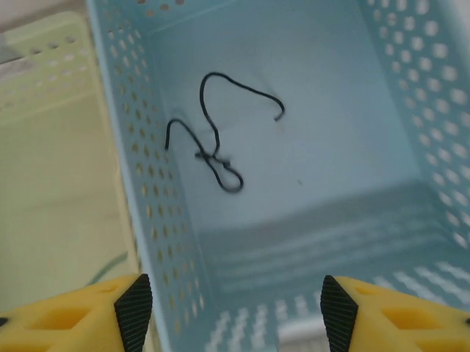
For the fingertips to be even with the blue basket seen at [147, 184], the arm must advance 10.9 cm.
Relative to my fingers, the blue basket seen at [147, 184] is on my left.
